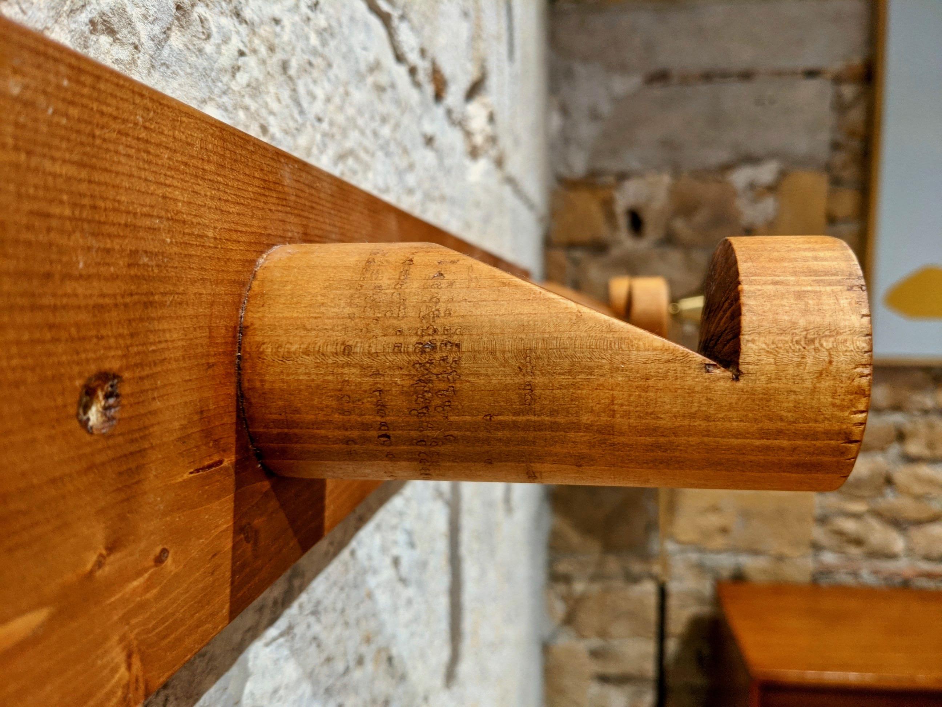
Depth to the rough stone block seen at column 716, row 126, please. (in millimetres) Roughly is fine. 1694
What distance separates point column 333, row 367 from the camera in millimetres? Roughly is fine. 473
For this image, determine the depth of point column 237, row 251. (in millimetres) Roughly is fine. 478
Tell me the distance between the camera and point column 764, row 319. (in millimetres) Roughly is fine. 454
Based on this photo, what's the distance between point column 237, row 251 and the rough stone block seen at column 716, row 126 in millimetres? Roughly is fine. 1411
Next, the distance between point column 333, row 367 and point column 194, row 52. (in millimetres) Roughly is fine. 199
